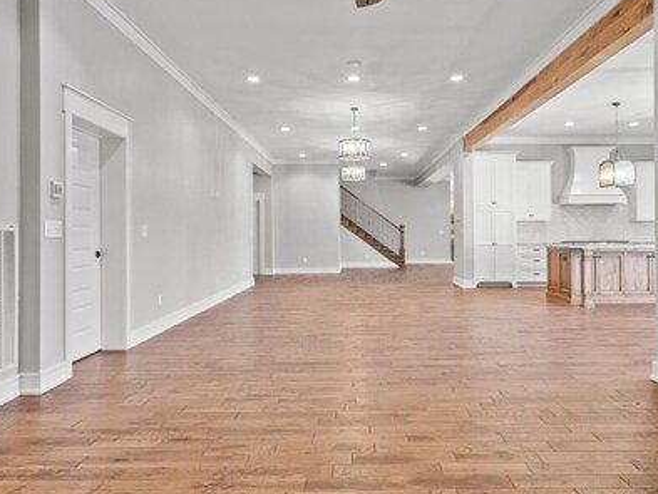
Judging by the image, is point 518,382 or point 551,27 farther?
point 551,27

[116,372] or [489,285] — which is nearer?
[116,372]

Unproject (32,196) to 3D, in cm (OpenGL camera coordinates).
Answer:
(-203, 35, -379)

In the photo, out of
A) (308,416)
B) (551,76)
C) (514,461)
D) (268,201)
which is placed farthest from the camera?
(268,201)

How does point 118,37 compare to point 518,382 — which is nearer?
point 518,382

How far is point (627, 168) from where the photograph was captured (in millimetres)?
8092

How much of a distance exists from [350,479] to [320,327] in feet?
12.9

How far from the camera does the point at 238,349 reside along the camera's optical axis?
17.2 ft

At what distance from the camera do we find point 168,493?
2.35 m

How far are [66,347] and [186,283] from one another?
3.02 m

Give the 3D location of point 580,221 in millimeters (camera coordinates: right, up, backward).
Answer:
(5122, 519, -10784)

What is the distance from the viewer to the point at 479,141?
9417mm

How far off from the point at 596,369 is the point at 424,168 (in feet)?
40.0

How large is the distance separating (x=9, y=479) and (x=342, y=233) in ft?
50.9

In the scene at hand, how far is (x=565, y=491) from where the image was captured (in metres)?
2.28

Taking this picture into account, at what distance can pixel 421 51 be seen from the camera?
19.0 ft

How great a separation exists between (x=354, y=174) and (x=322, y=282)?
3113 millimetres

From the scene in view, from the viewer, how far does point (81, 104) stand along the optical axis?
169 inches

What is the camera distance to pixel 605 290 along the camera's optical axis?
798 centimetres

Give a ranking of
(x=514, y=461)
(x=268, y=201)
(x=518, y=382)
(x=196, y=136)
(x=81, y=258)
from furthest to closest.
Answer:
(x=268, y=201)
(x=196, y=136)
(x=81, y=258)
(x=518, y=382)
(x=514, y=461)

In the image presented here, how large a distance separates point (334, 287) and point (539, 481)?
28.5 feet

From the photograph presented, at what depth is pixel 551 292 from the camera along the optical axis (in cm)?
886

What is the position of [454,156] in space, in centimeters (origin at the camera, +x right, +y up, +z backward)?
(277, 200, -1171)
